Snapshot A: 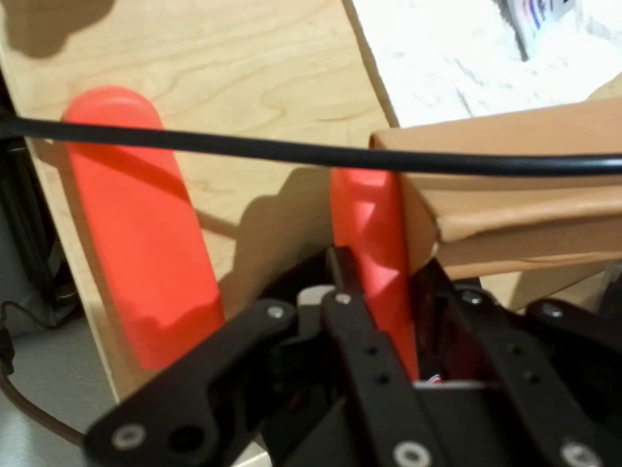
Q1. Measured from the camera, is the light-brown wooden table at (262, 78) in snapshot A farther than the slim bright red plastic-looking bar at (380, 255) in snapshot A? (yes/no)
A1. Yes.

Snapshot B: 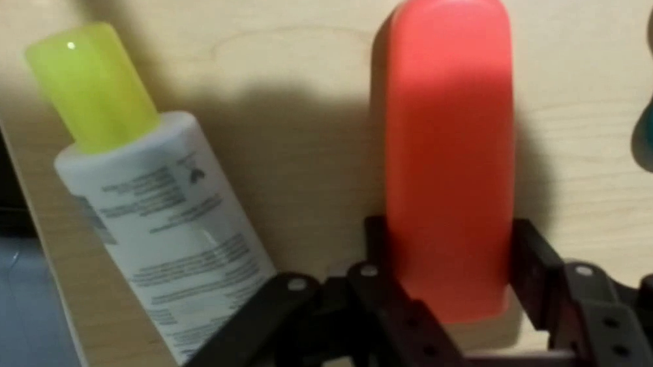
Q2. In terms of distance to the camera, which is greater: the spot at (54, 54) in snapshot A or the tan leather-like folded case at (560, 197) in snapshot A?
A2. The spot at (54, 54) in snapshot A.

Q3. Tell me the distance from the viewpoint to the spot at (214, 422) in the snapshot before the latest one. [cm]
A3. ~8.7 cm.

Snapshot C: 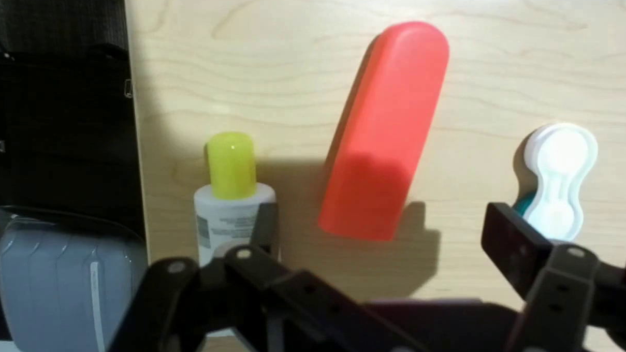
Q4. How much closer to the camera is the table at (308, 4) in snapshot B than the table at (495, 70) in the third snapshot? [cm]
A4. 4.9 cm.

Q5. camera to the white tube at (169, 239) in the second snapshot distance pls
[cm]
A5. ~14.2 cm.

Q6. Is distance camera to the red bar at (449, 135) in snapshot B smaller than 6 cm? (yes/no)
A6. No.

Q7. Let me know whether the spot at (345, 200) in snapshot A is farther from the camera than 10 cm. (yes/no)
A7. Yes.

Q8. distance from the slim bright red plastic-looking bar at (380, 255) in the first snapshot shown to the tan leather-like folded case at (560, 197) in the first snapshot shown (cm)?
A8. ~5.4 cm.

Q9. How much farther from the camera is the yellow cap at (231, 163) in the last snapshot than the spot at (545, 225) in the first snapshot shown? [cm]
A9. 4.4 cm.

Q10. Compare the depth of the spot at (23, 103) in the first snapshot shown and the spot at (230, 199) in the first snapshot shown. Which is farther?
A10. The spot at (230, 199) in the first snapshot shown.

